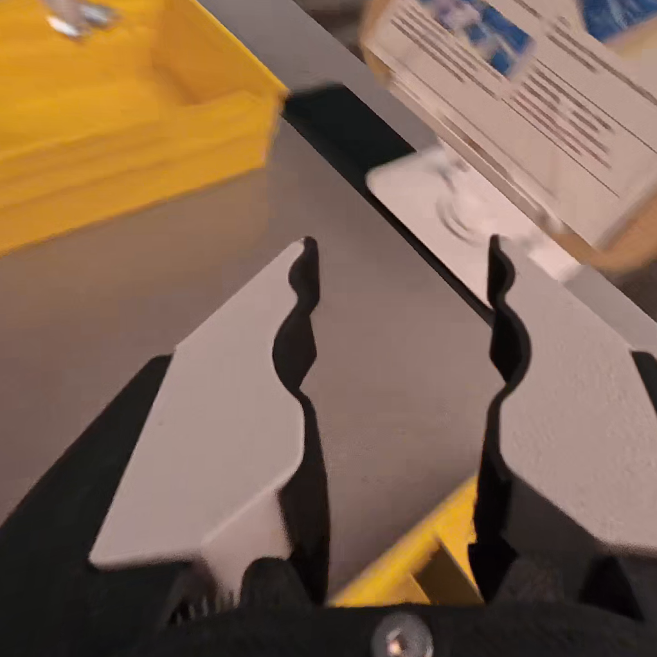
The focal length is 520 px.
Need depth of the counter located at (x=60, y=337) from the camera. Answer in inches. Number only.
17.1

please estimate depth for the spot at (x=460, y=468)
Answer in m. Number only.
0.416

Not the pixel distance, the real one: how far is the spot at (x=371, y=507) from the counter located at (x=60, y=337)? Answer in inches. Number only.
10.5

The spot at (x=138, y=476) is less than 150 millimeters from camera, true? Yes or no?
Yes

